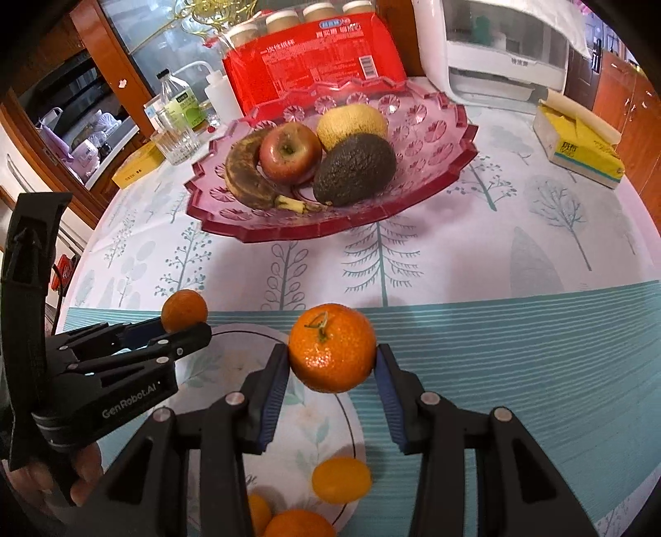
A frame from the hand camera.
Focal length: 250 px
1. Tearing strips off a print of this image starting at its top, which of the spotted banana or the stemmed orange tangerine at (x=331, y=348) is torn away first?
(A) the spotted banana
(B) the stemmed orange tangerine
(A) the spotted banana
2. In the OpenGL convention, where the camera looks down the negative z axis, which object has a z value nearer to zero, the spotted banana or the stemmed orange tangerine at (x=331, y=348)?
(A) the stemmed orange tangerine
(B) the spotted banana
(A) the stemmed orange tangerine
